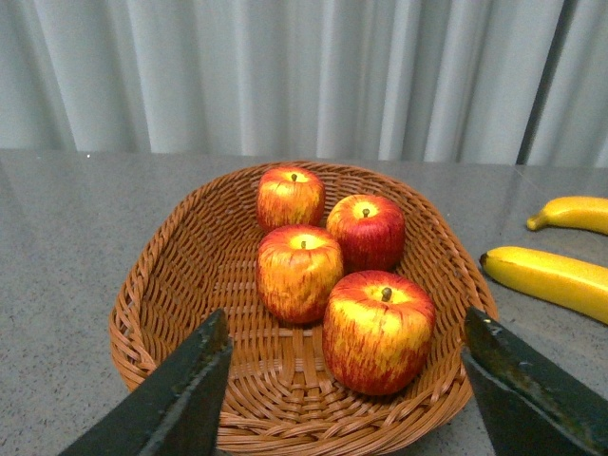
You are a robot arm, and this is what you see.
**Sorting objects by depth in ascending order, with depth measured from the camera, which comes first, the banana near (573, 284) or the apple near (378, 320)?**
The apple.

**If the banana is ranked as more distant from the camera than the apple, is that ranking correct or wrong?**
Correct.

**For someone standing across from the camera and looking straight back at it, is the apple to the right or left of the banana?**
Right.

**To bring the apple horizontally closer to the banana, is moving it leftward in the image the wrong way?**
Yes.

